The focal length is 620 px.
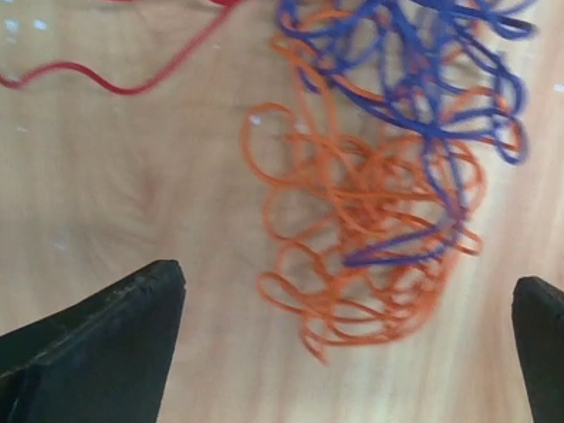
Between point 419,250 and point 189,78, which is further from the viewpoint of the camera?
point 419,250

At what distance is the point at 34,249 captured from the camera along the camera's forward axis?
0.209 meters

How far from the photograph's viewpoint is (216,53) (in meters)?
0.188

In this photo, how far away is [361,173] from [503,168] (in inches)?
2.02

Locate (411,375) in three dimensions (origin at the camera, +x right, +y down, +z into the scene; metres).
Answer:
(0.052, 0.065, 0.240)

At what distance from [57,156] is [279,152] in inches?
2.69

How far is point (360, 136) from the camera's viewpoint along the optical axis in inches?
7.80

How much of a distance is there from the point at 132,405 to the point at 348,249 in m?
0.107

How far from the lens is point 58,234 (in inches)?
8.17

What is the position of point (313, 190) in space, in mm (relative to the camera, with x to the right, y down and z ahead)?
(11, -7, 206)

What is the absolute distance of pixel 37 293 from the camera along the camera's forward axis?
0.707ft

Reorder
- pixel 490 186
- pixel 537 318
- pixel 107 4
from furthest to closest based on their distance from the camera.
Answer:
pixel 490 186, pixel 107 4, pixel 537 318

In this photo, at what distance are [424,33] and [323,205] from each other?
65 millimetres

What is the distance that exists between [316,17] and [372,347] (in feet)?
0.405

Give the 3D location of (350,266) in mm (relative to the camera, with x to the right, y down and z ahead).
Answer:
(24, 19, 208)

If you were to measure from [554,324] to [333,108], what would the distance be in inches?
4.11

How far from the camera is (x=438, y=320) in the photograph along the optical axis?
0.231 meters

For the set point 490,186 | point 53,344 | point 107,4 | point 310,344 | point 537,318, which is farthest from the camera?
point 310,344

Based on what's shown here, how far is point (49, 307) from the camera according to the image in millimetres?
218

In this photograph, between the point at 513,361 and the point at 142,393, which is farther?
the point at 513,361

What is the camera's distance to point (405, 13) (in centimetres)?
18.4

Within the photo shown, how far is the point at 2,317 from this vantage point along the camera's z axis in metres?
0.218

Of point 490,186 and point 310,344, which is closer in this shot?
point 490,186
